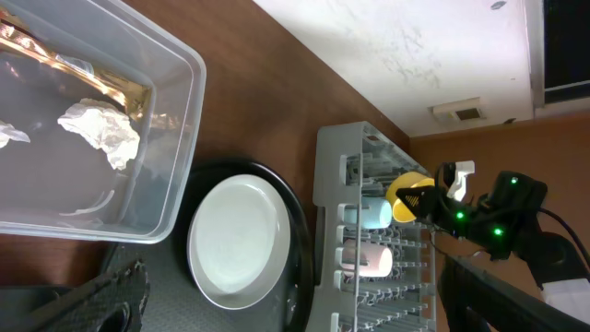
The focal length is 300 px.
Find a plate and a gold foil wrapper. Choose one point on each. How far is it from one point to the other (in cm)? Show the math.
Plate: at (241, 229), depth ≈ 44.8 cm
Gold foil wrapper: at (127, 92), depth ≈ 31.0 cm
Gap across the image ≈ 19.5 cm
Depth gap = 44.8 − 31.0 = 13.8 cm
Distance = √(gap across the image² + depth gap²) = √(19.5² + 13.8²) = 23.9 cm
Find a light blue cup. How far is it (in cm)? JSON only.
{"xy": [378, 211], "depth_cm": 59.5}
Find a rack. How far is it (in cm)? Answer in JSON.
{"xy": [383, 301], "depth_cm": 70.8}
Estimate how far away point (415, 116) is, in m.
0.93
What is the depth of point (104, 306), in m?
0.07
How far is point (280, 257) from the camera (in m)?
0.49
